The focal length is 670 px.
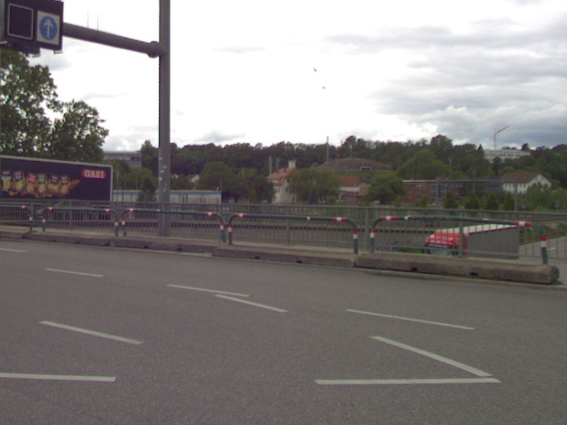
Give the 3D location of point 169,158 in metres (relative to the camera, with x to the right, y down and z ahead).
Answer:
(-3.48, -1.59, 20.05)

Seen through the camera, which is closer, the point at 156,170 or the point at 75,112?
the point at 156,170

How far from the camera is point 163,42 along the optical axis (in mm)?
19682

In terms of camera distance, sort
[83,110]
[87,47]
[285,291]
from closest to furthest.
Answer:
[285,291] < [87,47] < [83,110]

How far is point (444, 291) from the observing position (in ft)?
37.9

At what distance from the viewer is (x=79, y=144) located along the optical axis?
50731 millimetres

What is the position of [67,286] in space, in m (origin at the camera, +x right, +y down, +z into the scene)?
(-3.58, 1.21, 10.72)

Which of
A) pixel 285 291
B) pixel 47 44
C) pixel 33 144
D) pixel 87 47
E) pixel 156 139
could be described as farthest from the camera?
pixel 33 144

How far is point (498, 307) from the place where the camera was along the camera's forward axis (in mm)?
10020

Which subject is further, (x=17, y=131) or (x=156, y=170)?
(x=17, y=131)

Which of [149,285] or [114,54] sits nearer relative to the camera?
[149,285]

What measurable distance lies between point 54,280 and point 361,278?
564 cm

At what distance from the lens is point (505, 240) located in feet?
48.4

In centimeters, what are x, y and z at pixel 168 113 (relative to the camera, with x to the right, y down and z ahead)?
(-349, -290, 1994)

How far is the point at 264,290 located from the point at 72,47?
344 inches

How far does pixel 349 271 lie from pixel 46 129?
130 ft

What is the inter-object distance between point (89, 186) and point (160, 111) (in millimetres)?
26648

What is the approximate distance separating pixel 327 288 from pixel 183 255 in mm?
5163

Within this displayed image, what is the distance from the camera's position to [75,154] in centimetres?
5001

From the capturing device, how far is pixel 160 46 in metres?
19.7

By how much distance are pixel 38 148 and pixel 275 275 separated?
39.1 meters

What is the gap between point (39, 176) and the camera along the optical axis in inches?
1609

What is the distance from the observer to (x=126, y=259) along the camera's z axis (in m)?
15.8
